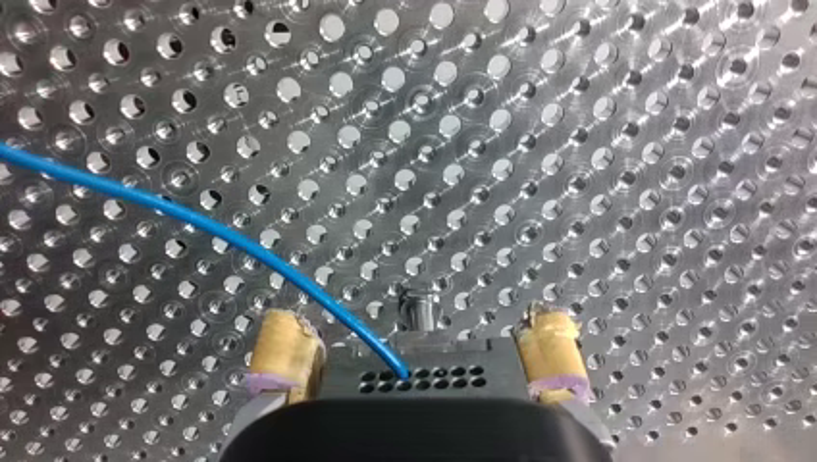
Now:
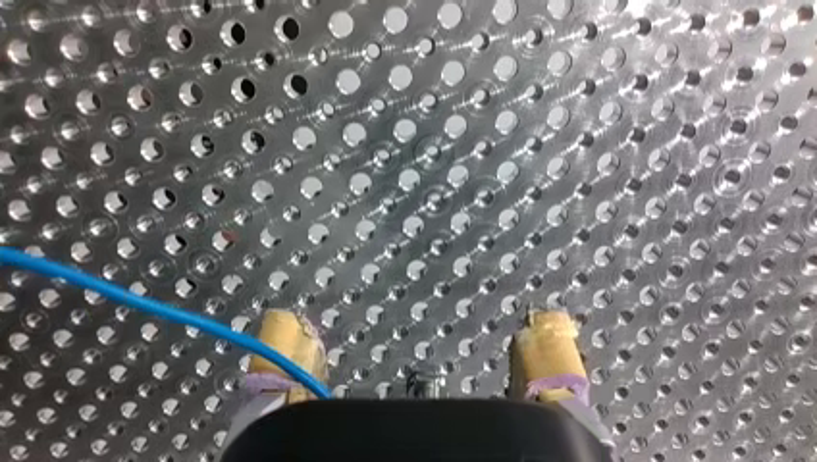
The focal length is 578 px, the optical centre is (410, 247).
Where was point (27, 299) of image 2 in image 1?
[18, 263]
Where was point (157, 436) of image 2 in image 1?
[155, 396]
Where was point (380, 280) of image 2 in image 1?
[373, 235]
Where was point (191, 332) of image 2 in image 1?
[184, 292]
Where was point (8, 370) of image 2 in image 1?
[3, 336]
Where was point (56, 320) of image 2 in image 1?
[48, 285]
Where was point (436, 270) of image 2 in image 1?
[430, 223]
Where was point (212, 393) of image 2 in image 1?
[209, 353]
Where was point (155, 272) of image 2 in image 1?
[143, 232]
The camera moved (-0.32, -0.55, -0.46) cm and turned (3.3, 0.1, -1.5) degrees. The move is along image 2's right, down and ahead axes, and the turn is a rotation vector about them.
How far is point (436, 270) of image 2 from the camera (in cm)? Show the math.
In image 1: (430, 223)
Lens distortion: small
Without the rotation = (430, 223) rotated by (-3.3, -0.1, 1.5) degrees = (429, 257)
Disparity in y = 257 - 270 = -13 px
Pixels from centre = 257 - 247 = 10 px
Depth = (focal length × move down - pixels from centre × move ahead) / disparity = (578 × (-0.55) - 10 × (-0.46)) / (-13) = (-317.9 - (-4.6)) / (-13) = -313.3 / (-13) = 24.1 cm
